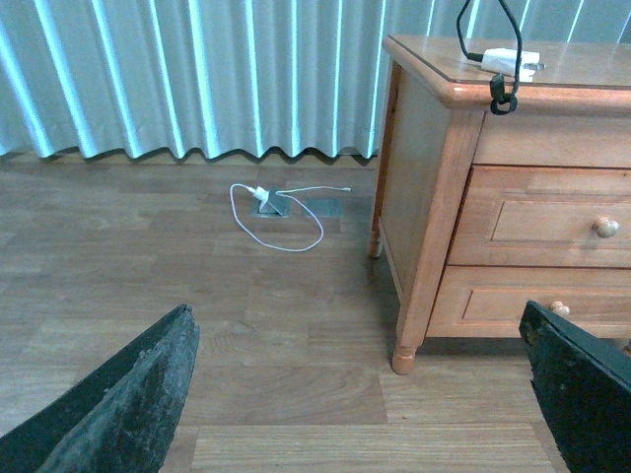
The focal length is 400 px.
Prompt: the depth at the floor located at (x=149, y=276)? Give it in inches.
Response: approximately 36.2 in

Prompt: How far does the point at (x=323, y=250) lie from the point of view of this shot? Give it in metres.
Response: approximately 1.033 m

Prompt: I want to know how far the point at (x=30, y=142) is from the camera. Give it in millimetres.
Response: approximately 1365 mm

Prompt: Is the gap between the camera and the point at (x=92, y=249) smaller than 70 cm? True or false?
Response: false

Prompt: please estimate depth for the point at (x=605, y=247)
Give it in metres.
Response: approximately 0.535 m

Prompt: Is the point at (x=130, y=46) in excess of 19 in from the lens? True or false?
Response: true

